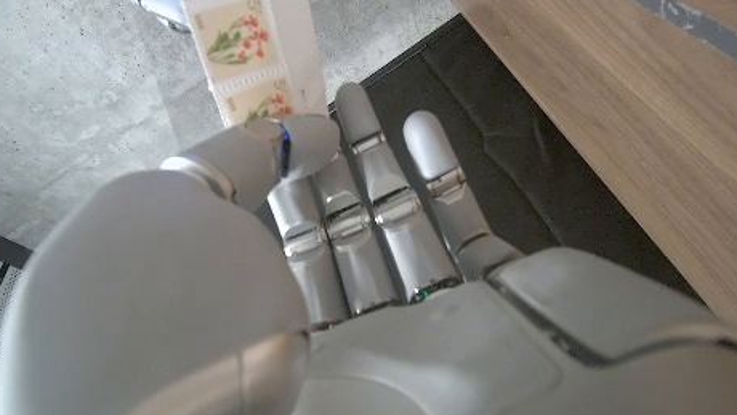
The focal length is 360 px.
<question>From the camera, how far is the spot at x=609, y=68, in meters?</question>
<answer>Close to 0.418 m.</answer>
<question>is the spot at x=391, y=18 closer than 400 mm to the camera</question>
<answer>no</answer>
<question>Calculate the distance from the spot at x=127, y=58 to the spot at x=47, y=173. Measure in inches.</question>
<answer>Somewhere around 18.4 in.</answer>
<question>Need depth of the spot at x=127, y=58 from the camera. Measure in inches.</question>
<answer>Approximately 32.8 in.</answer>
